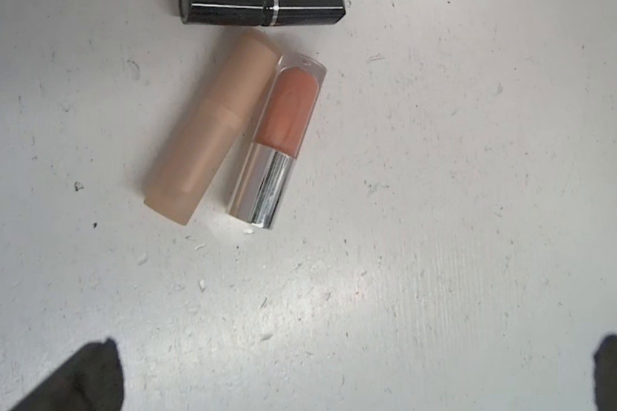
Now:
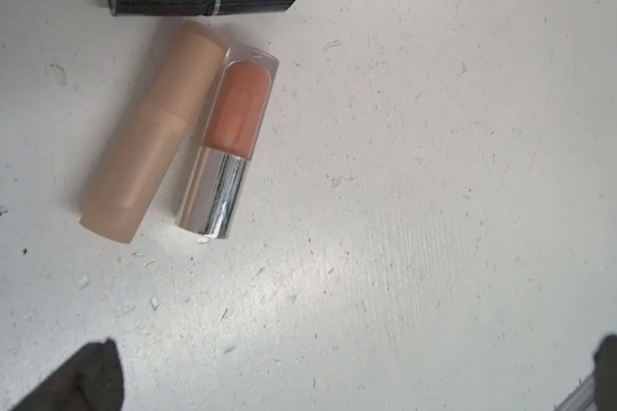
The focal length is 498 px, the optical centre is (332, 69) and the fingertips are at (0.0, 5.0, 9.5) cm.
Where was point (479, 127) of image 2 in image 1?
[513, 147]
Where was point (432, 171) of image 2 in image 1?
[466, 185]
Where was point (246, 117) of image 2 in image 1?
[294, 119]
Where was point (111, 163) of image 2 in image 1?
[173, 152]
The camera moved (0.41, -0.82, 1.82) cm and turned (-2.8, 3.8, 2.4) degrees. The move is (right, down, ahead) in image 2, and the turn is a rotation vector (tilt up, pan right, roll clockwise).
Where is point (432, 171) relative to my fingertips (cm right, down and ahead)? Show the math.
In image 1: (466, 185)
Lens distortion: small
Corrected for the turn = (466, 185) rotated by (2.8, -3.8, -2.4) degrees = (434, 153)
Disparity in y = 153 - 171 = -18 px
Pixels from centre = 153 - 69 = 84 px
Depth = (focal length * move down - pixels from centre * move ahead) / disparity = (498 * (-0.82) - 84 * 1.82) / (-18) = (-408.36 - 152.88) / (-18) = -561.24 / (-18) = 31.2 cm
Right of the camera: about 6.2 cm
Down from the camera: about 5.9 cm
Offset = (right, down, depth) - fingertips = (6.2, 5.9, 31.2) - (0.0, 5.0, 9.5) = (6.2, 0.9, 21.7) cm
Would the fingertips close on that exact spot? no
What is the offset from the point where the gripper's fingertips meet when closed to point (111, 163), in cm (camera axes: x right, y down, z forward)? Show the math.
In image 1: (173, 152)
Lens distortion: small
Corrected for the turn = (173, 152) rotated by (2.8, -3.8, -2.4) degrees = (140, 136)
Disparity in x = 140 - 111 = 29 px
Pixels from centre = 140 - 332 = -192 px
Depth = (focal length * move right - pixels from centre * move ahead) / disparity = (498 * 0.41 - (-192) * 1.82) / 29 = (204.18 - (-349.44)) / 29 = 553.62 / 29 = 19.1 cm
Right of the camera: about -8.6 cm
Down from the camera: about 3.4 cm
Offset = (right, down, depth) - fingertips = (-8.6, 3.4, 19.1) - (0.0, 5.0, 9.5) = (-8.6, -1.6, 9.6) cm
Would the fingertips close on that exact spot? no
